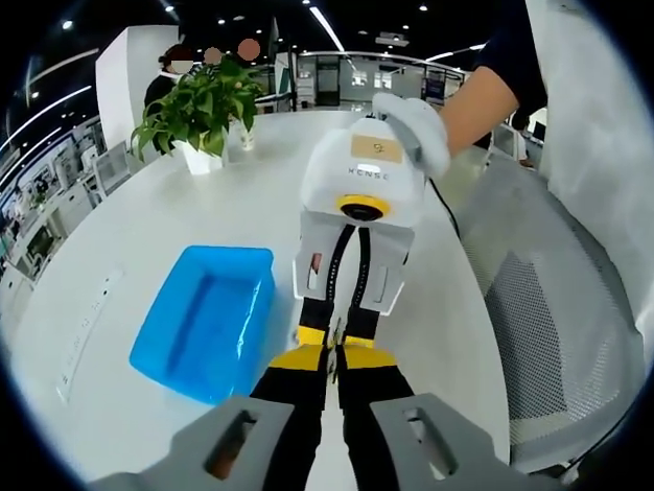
| the potted plant @ (196, 119) z distance from camera | 16.1 inches |
| the container @ (207, 317) z distance from camera | 8.7 inches |
| the spot at pixel (328, 319) z distance from camera | 6.0 inches |
| the spot at pixel (465, 321) z distance from camera | 8.3 inches |
| the spot at pixel (187, 123) z distance from camera | 15.4 inches |
